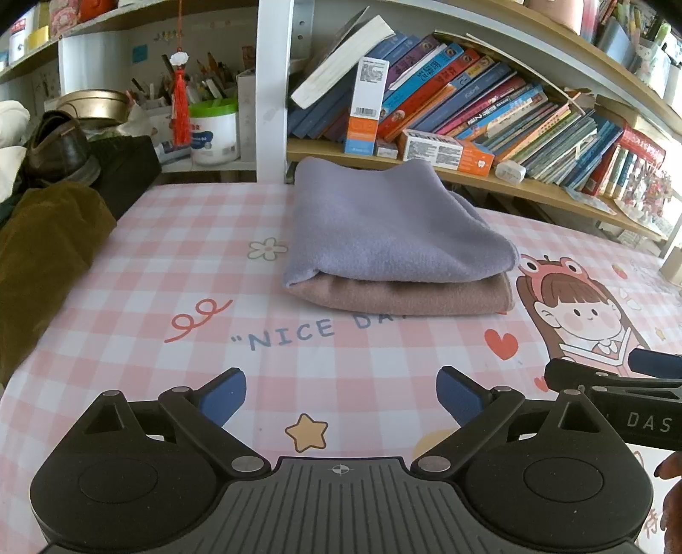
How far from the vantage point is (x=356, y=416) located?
191 millimetres

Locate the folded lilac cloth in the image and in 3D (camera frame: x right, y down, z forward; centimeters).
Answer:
[384,230], at (3.2, -4.9, 24.2)

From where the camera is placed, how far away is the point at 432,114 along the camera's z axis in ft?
1.394

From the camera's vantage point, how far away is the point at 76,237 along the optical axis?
22.8cm

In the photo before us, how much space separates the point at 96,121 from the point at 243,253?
37.9 centimetres

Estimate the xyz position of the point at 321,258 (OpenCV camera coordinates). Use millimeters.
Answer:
(-15, -25, 221)

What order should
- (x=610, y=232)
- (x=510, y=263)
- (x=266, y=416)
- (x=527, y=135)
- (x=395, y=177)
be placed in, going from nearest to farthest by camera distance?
(x=266, y=416)
(x=510, y=263)
(x=395, y=177)
(x=527, y=135)
(x=610, y=232)

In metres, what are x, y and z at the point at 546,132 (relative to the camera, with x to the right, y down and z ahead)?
(0.368, -0.291, 0.432)

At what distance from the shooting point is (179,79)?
31.7cm

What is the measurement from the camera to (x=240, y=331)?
230 millimetres

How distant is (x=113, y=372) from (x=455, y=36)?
0.546 meters

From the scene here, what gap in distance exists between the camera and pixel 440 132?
44.4 cm

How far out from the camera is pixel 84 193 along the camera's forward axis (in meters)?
0.234

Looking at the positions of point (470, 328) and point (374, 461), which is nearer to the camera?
point (374, 461)

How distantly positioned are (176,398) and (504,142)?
579 mm

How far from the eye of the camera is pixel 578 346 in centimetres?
25.2

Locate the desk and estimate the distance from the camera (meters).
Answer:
(141, 298), 0.240 meters

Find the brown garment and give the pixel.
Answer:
[39, 256]

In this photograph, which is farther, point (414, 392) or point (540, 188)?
point (540, 188)

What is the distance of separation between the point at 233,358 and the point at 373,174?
10.31 inches

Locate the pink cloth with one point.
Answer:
[405, 296]
